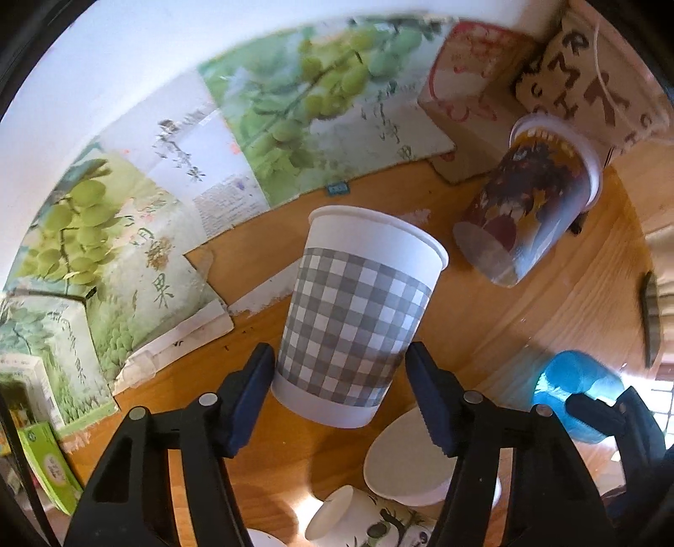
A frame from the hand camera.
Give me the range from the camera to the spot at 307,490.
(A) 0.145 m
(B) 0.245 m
(A) 0.145 m
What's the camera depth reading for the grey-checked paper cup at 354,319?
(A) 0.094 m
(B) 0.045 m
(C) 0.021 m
(A) 0.094 m
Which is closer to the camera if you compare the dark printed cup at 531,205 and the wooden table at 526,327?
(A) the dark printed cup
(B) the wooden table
(A) the dark printed cup
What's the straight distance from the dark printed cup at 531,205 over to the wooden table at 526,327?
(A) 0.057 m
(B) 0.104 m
(B) 0.104 m
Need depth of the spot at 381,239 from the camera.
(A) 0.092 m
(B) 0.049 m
(A) 0.092 m
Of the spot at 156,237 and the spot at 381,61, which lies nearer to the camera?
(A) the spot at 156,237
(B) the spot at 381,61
(B) the spot at 381,61
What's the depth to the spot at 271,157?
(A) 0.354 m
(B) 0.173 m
(B) 0.173 m
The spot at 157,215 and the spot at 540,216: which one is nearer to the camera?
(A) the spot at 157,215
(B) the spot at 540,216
(B) the spot at 540,216
